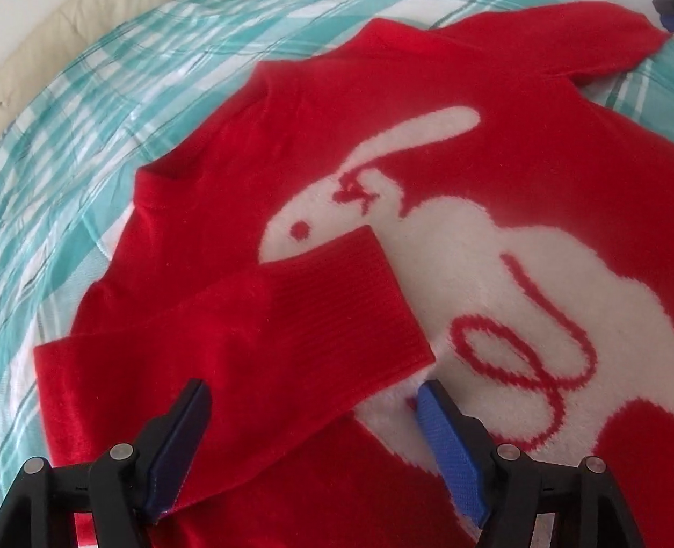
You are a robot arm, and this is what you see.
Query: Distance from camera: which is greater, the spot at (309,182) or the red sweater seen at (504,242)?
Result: The spot at (309,182), by depth.
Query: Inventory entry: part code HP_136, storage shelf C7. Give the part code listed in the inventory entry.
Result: The part code is HP_136.
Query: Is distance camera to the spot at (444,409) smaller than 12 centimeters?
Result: yes
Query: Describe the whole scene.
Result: A red knit sweater with a white rabbit design lies on teal and white checked fabric, with one sleeve folded across its front. Two dark gripper fingers with blue inner pads reach in from the bottom of the view.
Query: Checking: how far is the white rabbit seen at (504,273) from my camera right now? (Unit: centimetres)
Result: Approximately 11.7 centimeters.
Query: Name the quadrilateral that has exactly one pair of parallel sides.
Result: A trapezoid (trapezium)
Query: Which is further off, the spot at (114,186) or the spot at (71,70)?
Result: Farther: the spot at (71,70)
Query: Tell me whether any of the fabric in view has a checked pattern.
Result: Yes, the fabric underneath has a checked pattern.
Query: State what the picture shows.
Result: The picture shows a red sweater with a white rabbit on it, spread out on checked fabric in front of a robot gripper.
